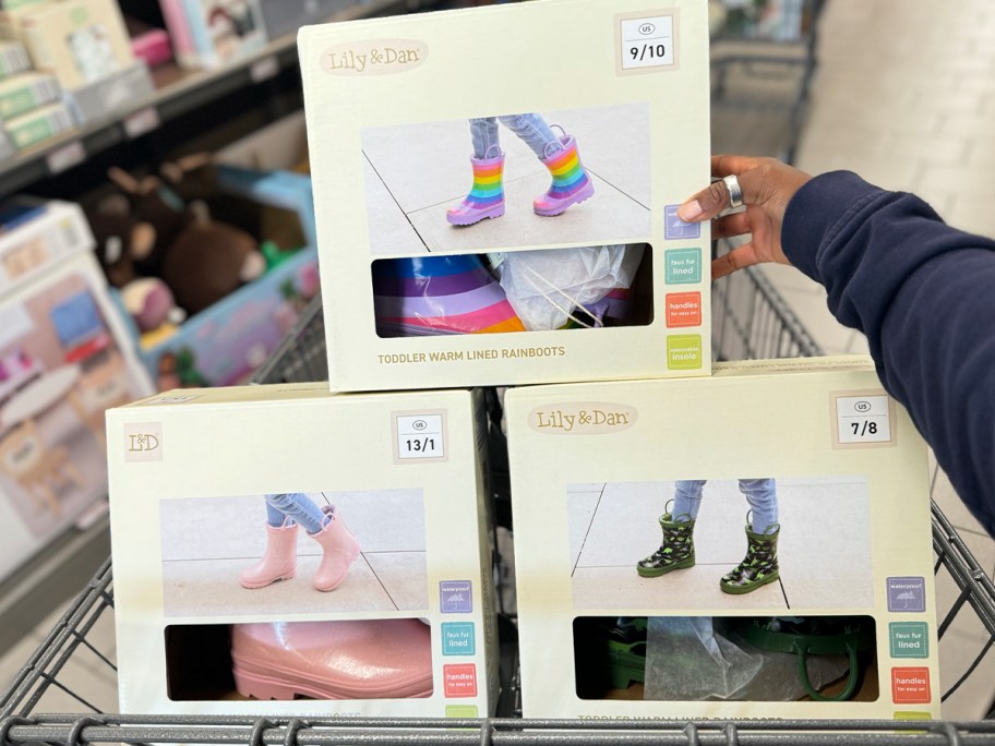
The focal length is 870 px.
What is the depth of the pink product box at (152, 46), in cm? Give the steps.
Opposite edges: (135, 55), (170, 42)
Actual size ≈ 9.6 cm
Size in pixels = √((170 - 135)² + (55 - 42)²) = 37 px
Distance from the camera = focal length × actual size / size in pixels = 870 × 9.6 / 37 = 225.7 cm
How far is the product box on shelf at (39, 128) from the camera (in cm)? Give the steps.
Opposite edges: (9, 137), (69, 112)
Actual size ≈ 13.8 cm
Size in pixels = √((69 - 9)² + (137 - 112)²) = 65 px
Distance from the camera = focal length × actual size / size in pixels = 870 × 13.8 / 65 = 184.7 cm
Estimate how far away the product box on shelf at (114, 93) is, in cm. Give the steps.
Opposite edges: (70, 112), (150, 75)
Actual size ≈ 19.9 cm
Size in pixels = √((150 - 70)² + (112 - 75)²) = 88 px
Distance from the camera = focal length × actual size / size in pixels = 870 × 19.9 / 88 = 196.7 cm
